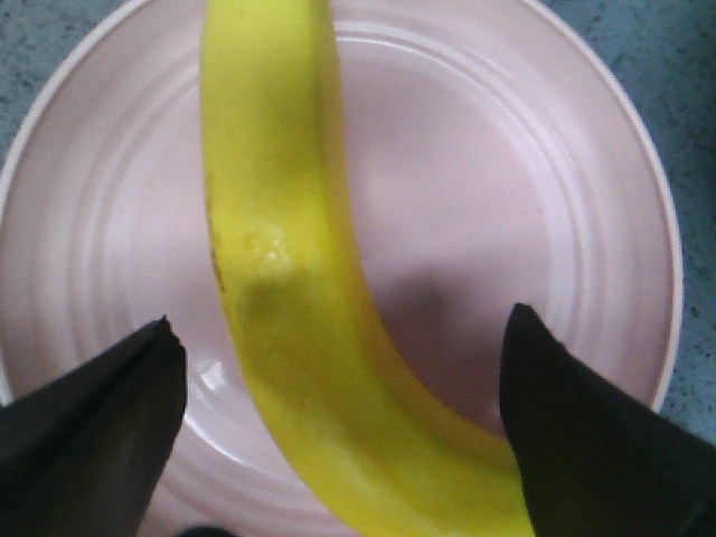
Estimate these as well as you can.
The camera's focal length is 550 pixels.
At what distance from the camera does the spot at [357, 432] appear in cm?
13.3 cm
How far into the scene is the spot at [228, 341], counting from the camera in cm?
17.4 cm
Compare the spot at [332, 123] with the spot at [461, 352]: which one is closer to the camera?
The spot at [332, 123]
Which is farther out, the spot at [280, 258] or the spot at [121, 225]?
The spot at [121, 225]
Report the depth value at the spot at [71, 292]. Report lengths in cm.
16.1 cm
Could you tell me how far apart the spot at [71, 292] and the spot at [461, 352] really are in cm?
12.1 cm
